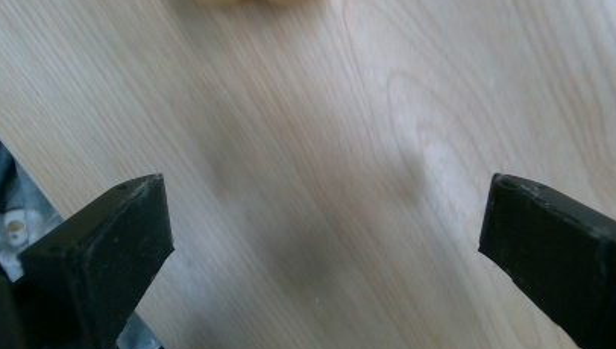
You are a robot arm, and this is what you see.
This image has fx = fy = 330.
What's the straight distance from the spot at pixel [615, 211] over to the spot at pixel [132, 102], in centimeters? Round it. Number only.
18
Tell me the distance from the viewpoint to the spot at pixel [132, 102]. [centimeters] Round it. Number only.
11
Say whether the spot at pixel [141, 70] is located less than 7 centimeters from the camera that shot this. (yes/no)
no
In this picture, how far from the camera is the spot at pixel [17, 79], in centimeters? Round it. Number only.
11
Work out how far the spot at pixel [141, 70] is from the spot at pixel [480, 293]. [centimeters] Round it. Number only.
15
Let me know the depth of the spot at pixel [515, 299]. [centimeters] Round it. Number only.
13
